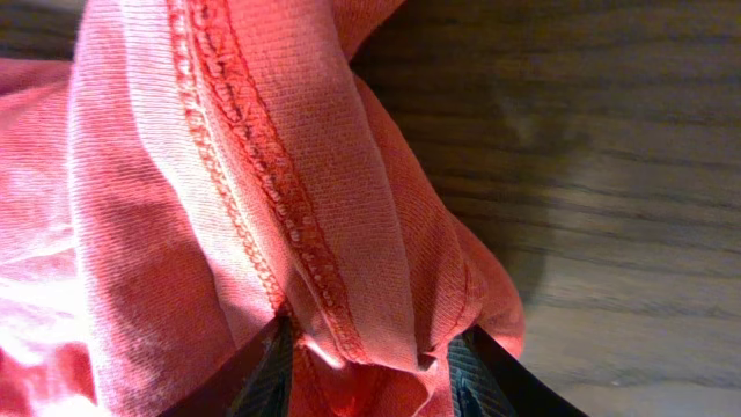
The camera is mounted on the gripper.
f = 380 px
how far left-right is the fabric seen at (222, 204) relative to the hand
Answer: left: 3.2 cm
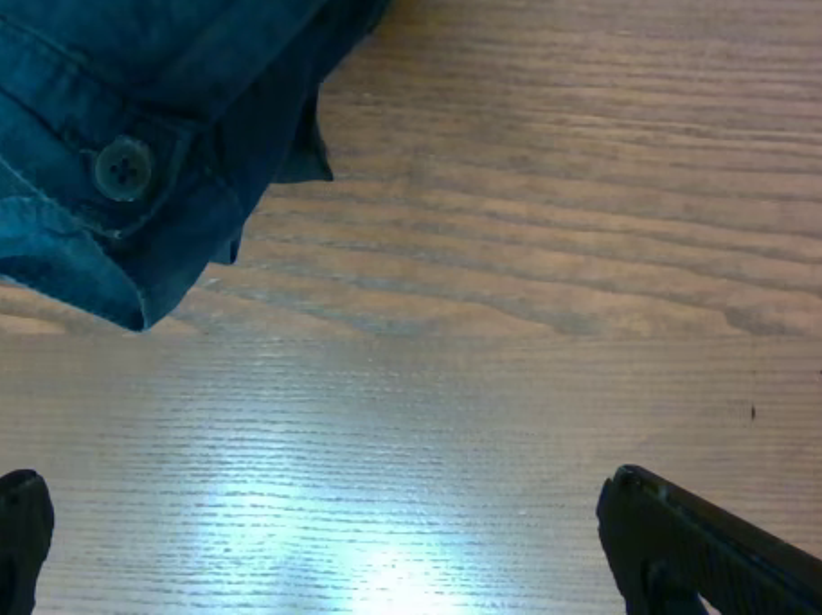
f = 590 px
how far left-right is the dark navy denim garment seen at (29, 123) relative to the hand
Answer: left: 7.4 cm
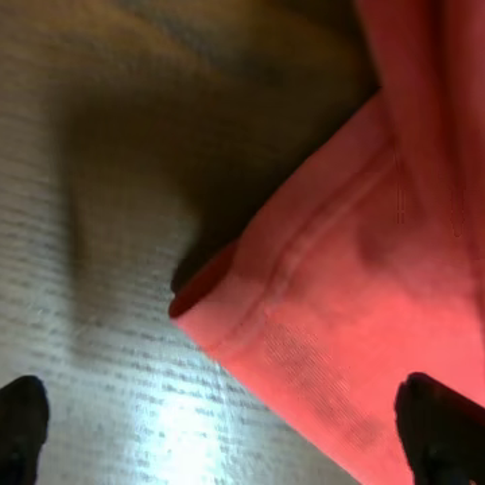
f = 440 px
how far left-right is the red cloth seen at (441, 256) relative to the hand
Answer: right: 6.2 cm
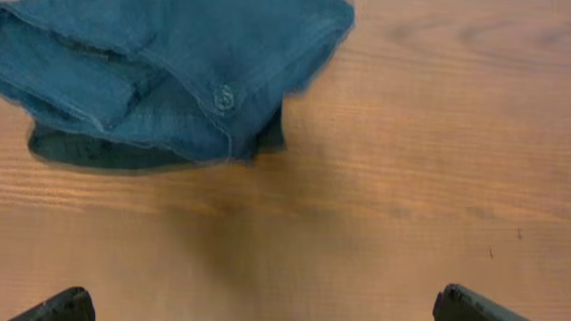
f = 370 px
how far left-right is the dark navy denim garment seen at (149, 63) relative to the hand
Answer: left: 9.2 cm
